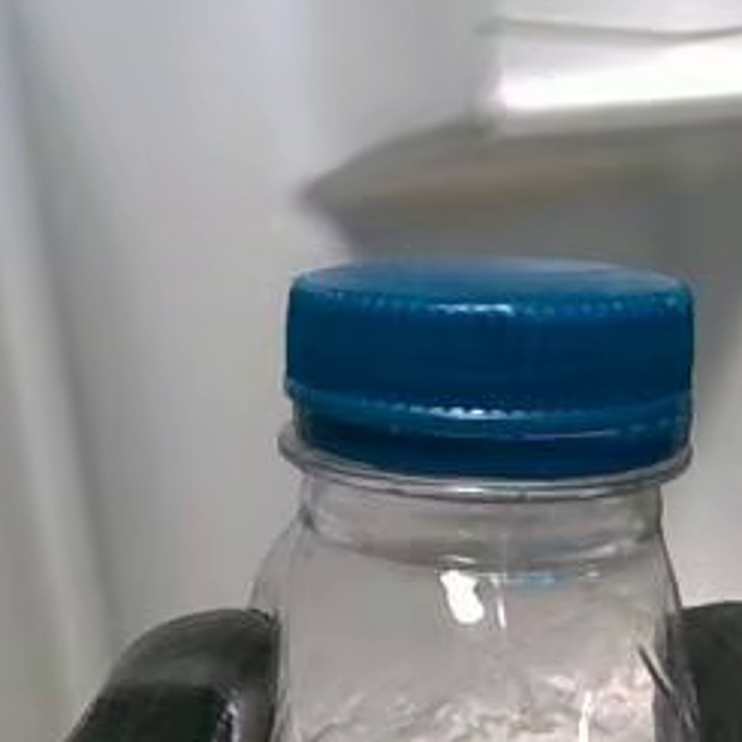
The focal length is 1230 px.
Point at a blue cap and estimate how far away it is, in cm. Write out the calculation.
Location: (484, 354)
Edge pixels: (285, 371), (692, 371)
Apparent size = 692 - 285 = 407 px
Actual size ~ 2.7 cm
Distance from the camera = focal length * actual size / apparent size = 1230 * 2.7 / 407 = 8.2 cm
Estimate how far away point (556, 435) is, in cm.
7.7
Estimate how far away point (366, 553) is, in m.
0.09
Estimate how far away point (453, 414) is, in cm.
7.5
